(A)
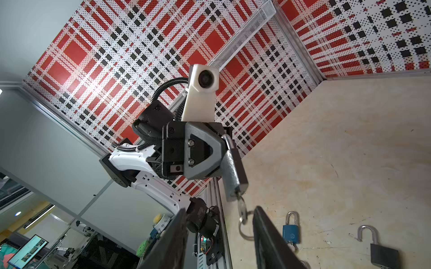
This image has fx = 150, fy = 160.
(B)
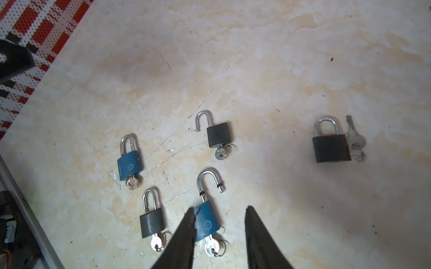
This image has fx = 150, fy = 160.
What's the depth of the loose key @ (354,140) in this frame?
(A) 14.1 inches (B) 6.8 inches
(B) 6.8 inches

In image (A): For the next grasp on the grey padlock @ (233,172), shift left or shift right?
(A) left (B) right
(B) right

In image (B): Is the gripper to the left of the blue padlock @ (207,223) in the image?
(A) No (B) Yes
(A) No

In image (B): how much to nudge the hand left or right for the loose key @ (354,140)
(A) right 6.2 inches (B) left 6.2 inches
(A) right 6.2 inches

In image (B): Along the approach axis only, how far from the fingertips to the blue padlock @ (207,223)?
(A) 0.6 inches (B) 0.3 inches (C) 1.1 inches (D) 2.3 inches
(D) 2.3 inches

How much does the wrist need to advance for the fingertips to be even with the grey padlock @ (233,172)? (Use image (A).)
1.0 inches

